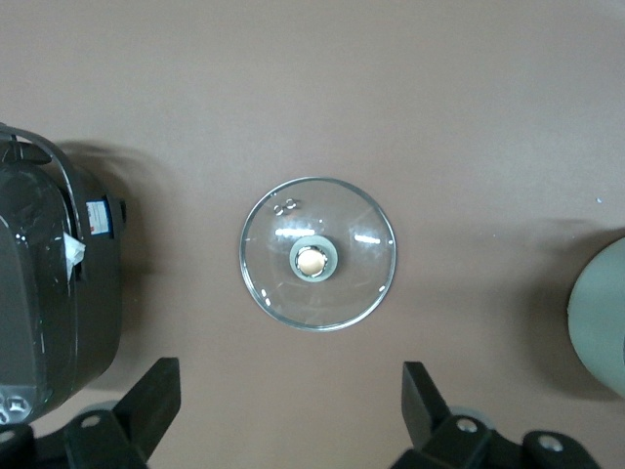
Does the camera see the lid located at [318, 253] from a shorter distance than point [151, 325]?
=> yes
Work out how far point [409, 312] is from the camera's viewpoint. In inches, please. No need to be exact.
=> 23
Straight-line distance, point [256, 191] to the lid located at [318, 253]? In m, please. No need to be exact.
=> 0.14
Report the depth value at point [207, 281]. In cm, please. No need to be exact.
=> 61
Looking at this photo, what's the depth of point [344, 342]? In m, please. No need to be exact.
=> 0.60
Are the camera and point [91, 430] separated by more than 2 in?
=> yes
